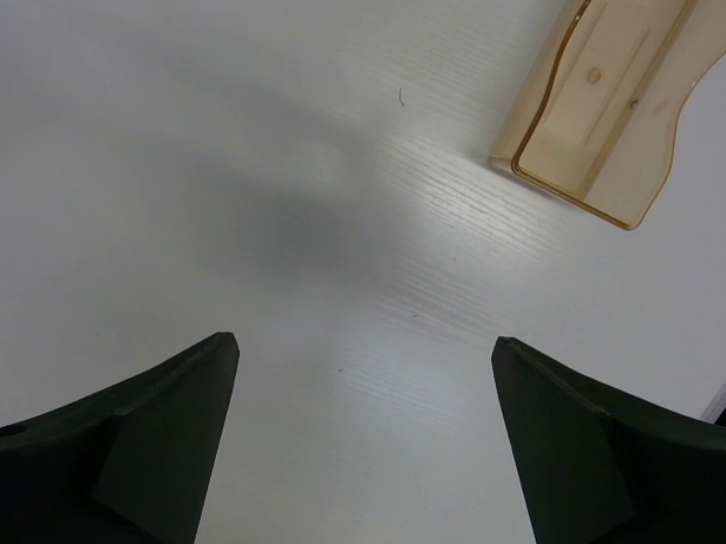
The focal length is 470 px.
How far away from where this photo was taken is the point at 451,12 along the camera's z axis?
0.280 metres

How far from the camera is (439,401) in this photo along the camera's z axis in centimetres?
34.5

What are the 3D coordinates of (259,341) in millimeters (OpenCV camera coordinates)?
(-74, 50, 333)

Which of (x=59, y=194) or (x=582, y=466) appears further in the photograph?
(x=59, y=194)

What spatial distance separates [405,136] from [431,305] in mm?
115

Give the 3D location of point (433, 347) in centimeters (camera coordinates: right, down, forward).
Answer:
(5.1, 5.5, 33.4)

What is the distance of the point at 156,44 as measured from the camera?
0.285 meters

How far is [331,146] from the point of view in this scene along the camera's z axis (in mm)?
300

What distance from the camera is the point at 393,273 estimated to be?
320 mm

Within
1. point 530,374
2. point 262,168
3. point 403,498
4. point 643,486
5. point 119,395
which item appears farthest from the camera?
point 403,498

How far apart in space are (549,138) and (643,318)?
0.148 metres

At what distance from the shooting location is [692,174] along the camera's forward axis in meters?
0.304

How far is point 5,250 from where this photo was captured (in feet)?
1.037

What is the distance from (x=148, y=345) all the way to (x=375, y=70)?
24.5cm

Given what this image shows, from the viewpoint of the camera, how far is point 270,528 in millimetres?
373

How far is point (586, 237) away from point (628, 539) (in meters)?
0.275

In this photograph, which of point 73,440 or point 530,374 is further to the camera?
point 530,374

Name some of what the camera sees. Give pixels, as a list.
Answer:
- amber open tray [562,187]
